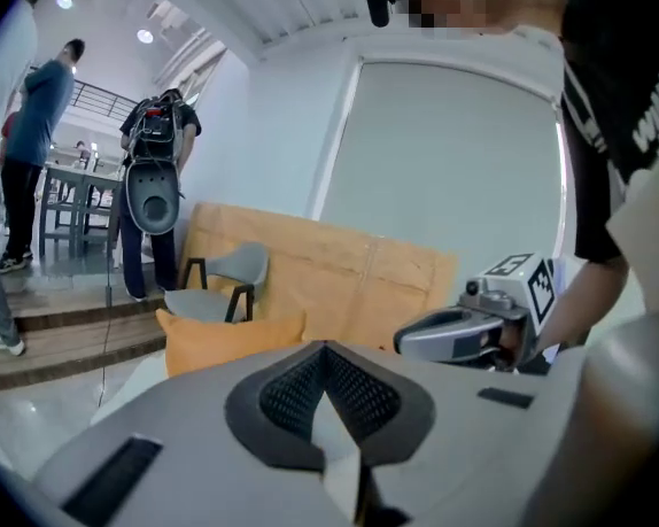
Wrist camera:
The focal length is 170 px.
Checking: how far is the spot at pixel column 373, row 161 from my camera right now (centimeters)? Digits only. 101.3
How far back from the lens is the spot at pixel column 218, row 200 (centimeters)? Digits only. 126.2
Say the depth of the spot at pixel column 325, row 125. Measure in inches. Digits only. 36.5
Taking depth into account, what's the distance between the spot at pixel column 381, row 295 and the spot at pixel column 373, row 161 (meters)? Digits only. 0.849
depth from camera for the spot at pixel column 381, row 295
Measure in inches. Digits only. 33.5
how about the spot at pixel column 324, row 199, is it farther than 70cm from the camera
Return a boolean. True
